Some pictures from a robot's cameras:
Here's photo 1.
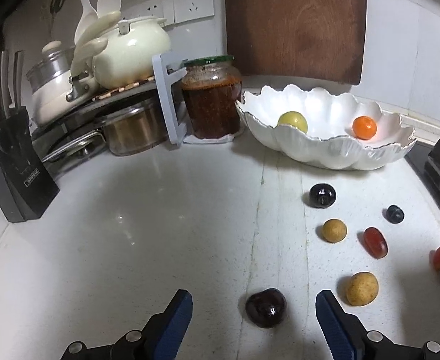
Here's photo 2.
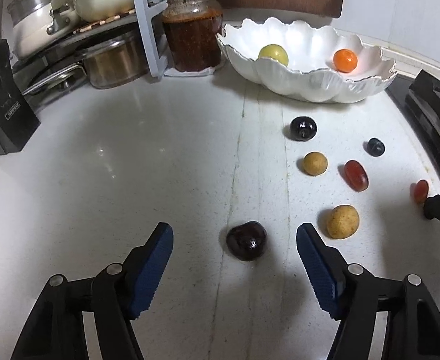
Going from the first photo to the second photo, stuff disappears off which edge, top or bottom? Top.
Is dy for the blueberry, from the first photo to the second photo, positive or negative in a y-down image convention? Negative.
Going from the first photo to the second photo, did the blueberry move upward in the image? Yes.
